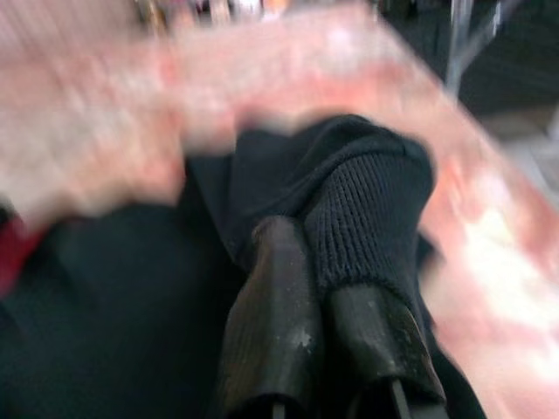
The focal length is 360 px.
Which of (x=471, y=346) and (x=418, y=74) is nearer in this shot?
(x=471, y=346)

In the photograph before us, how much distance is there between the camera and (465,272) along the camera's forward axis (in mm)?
215

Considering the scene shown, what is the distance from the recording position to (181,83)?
47.0 centimetres

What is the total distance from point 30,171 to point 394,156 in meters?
0.39

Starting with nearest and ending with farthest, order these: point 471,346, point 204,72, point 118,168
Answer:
1. point 471,346
2. point 118,168
3. point 204,72

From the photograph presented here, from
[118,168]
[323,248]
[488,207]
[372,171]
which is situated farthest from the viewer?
[118,168]

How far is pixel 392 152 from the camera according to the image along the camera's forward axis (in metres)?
0.11

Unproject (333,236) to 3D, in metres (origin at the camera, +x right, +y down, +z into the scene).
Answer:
(0.010, 0.006, 0.075)

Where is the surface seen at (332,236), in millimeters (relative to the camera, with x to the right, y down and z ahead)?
(10, 6, 75)

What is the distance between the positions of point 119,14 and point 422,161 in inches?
44.53

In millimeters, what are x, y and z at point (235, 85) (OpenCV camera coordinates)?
(-60, -154, 437)

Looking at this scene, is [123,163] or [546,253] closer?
[546,253]

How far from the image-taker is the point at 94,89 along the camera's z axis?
0.51 metres

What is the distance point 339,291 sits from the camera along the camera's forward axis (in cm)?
6.2

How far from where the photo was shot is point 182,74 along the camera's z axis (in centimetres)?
49.3

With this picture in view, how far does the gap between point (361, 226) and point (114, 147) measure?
1.180 feet

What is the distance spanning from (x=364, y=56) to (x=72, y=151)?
379 mm

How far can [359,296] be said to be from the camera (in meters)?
0.06

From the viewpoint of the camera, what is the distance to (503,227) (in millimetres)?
240

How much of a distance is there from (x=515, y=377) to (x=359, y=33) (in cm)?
50.9

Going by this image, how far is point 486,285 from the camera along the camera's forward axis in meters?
0.21

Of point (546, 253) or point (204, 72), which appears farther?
point (204, 72)

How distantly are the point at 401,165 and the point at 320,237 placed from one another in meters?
0.05
